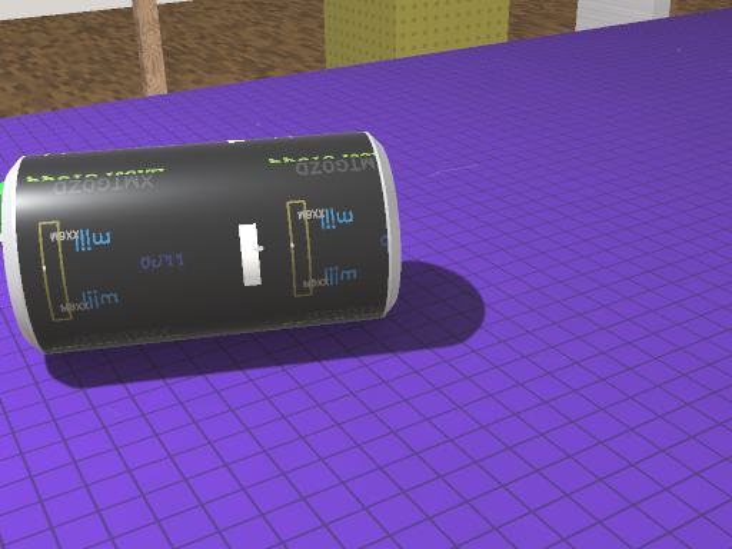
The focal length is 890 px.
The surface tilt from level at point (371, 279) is 82 deg.
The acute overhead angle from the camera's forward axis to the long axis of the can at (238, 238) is 80 deg.
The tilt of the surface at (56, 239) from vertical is 32 deg.
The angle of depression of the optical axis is 26 deg.
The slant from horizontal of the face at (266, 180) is 36 deg.
